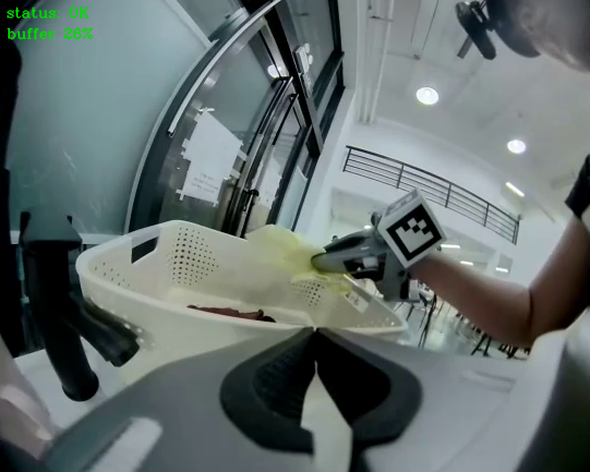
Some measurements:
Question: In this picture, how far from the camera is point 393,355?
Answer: 2.2 in

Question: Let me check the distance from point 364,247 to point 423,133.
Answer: 194.0 in

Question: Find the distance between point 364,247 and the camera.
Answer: 8.7 in

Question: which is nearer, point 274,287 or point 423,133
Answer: point 274,287

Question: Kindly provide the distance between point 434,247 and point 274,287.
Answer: 12.3 in

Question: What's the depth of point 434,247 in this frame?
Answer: 6.2 in

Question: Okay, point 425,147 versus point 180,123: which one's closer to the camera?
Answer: point 180,123

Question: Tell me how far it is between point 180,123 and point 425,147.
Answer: 184.9 in

